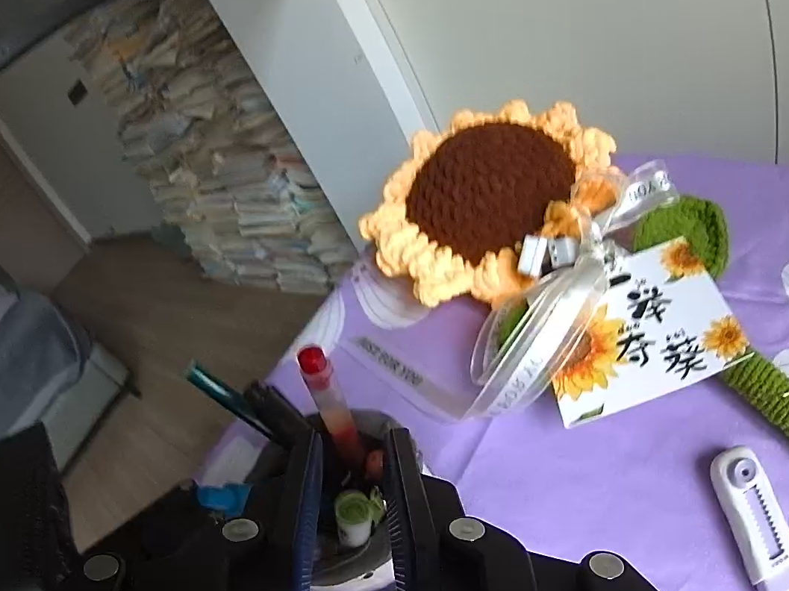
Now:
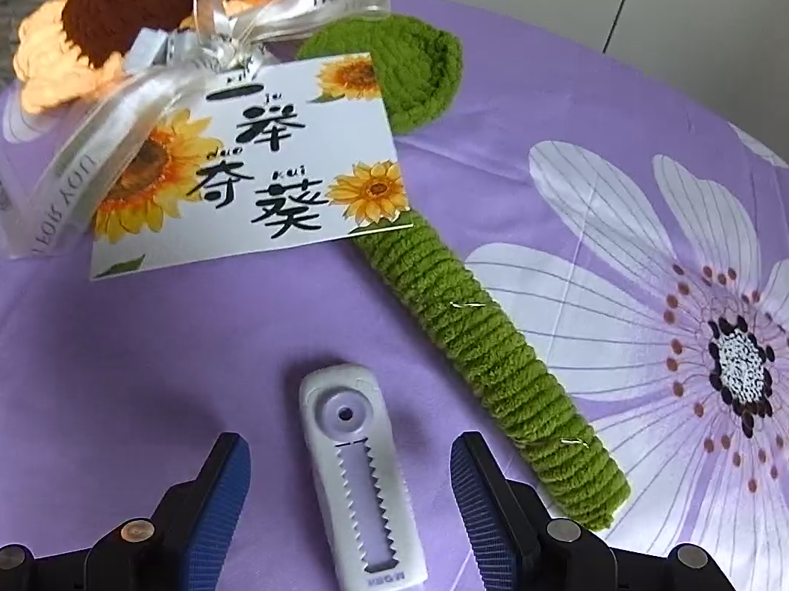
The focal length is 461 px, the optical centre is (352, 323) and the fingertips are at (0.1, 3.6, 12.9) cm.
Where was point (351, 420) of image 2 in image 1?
[749, 475]
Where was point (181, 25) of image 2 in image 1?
[548, 231]
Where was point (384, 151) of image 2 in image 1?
[722, 309]
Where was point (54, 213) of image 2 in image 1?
[519, 383]
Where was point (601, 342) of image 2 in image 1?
out of view
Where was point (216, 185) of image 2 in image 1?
[634, 351]
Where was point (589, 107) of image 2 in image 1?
out of view
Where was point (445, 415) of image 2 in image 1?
[783, 464]
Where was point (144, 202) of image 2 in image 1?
[587, 369]
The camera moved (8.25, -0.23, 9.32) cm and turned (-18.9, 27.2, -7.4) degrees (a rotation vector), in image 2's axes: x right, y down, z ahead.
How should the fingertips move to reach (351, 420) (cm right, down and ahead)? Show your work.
Same point in image 1: (749, 475)
Lens distortion: too large to triangulate
Depth ≈ 12.3 cm
Right of the camera = (x − centre x) × depth ÷ focal length = (351 − 352) × 12.3 ÷ 461 = 0.0 cm
Down from the camera = (y − centre y) × depth ÷ focal length = (420 − 323) × 12.3 ÷ 461 = 2.6 cm
From the fingertips = (right, down, depth) − fingertips = (0.0, 2.6, 12.3) − (0.1, 3.6, 12.9) = (-0.1, -1.0, -0.6) cm
Between the fingers? maybe
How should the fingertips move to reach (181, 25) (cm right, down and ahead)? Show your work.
Same point in image 1: (548, 231)
Lens distortion: too large to triangulate
Depth ≈ 16.7 cm
Right of the camera ≈ -7.7 cm
Down from the camera ≈ -13.5 cm
From the fingertips = (right, down, depth) − fingertips = (-7.7, -13.5, 16.7) − (0.1, 3.6, 12.9) = (-7.8, -17.1, 3.8) cm
Between the fingers? no
